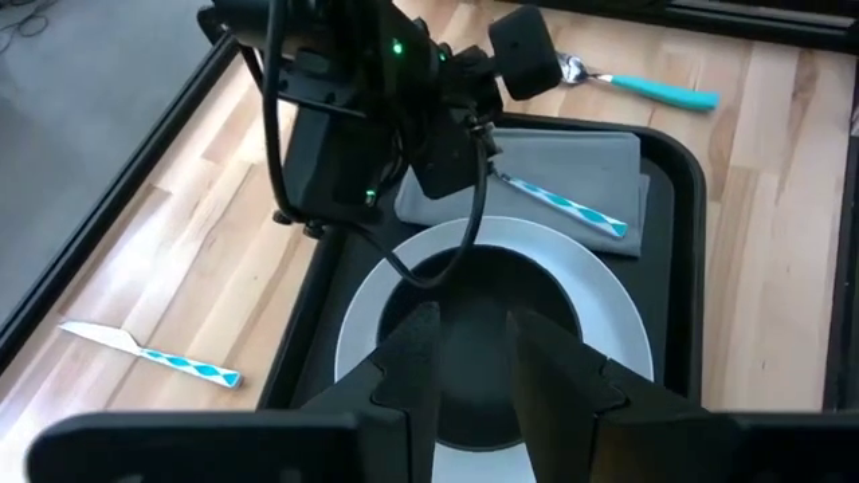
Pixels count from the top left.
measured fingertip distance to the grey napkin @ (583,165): 37.3 cm
